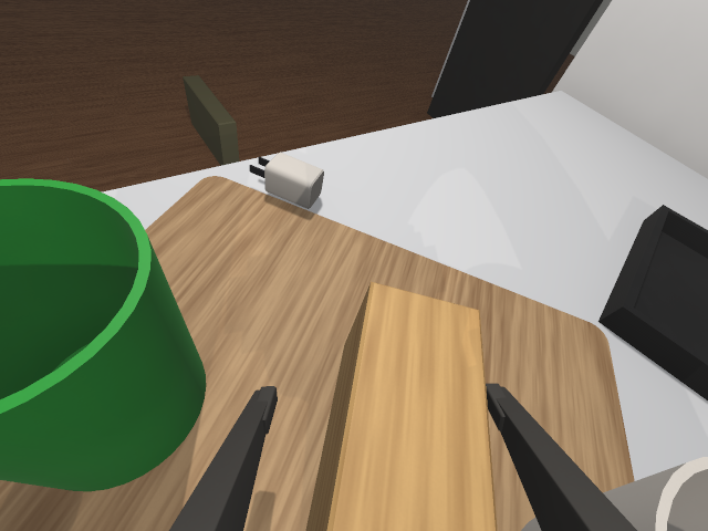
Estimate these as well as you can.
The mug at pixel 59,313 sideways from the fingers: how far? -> 13.9 centimeters left
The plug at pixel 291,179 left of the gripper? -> Yes
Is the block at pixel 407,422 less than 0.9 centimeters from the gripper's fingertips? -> No
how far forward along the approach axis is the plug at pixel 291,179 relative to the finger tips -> 14.8 centimeters
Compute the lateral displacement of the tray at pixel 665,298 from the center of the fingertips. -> 25.7 centimeters right
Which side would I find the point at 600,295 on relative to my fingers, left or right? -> Right
